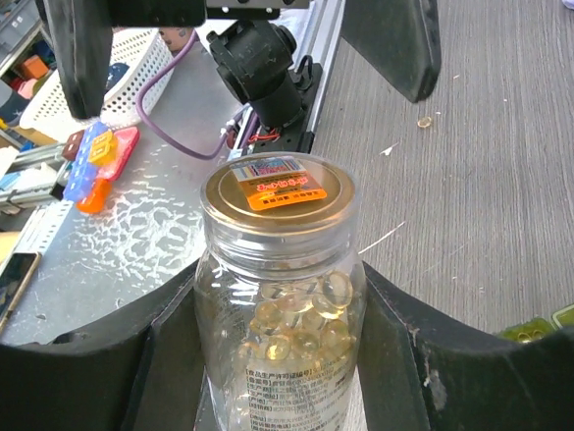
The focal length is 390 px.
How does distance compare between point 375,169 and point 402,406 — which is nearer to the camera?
point 402,406

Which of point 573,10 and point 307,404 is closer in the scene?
point 307,404

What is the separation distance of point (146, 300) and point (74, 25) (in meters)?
0.07

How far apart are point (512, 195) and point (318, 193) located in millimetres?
316

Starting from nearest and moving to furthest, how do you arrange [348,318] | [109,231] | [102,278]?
[348,318]
[102,278]
[109,231]

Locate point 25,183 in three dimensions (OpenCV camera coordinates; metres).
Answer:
(-0.545, -0.068, 0.795)

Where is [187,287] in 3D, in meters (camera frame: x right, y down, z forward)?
(-0.029, 0.021, 0.112)

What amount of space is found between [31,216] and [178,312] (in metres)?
0.80

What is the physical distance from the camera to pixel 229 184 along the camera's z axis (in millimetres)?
95

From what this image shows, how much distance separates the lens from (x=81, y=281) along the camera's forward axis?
0.55 m

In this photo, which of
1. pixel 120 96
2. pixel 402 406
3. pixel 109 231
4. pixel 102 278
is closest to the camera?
pixel 402 406

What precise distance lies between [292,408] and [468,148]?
35.7cm

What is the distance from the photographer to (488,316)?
0.30 meters

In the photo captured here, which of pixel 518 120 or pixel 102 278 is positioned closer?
pixel 518 120

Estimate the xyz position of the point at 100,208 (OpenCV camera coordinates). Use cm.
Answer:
(-30.9, -1.2, 63.5)

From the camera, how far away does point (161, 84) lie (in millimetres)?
753

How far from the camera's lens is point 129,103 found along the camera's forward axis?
2.252ft

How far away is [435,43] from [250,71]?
0.34 m

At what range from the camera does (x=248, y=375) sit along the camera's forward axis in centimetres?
10.0

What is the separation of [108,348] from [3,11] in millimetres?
4629

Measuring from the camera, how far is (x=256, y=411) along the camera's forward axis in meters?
0.10

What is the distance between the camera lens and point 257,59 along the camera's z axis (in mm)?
422

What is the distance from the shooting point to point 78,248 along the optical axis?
60.4cm
